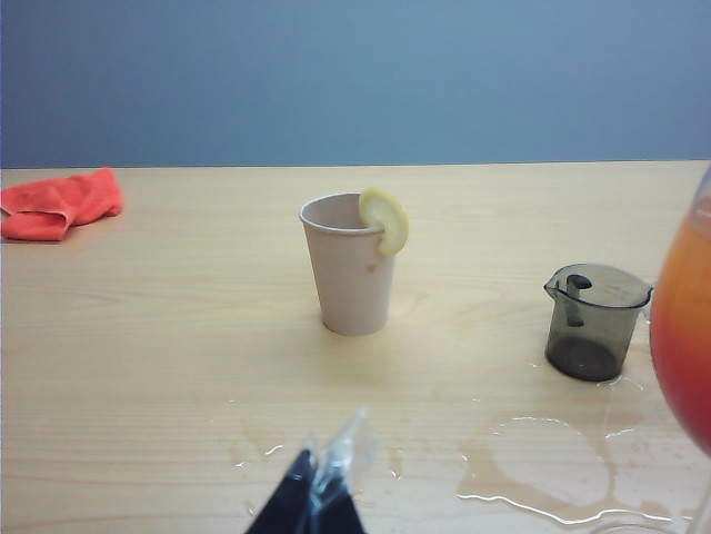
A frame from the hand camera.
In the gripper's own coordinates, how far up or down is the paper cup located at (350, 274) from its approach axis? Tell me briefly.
The gripper should go 97 mm down.
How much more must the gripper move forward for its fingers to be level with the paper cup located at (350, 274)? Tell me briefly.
Looks like 245 mm.
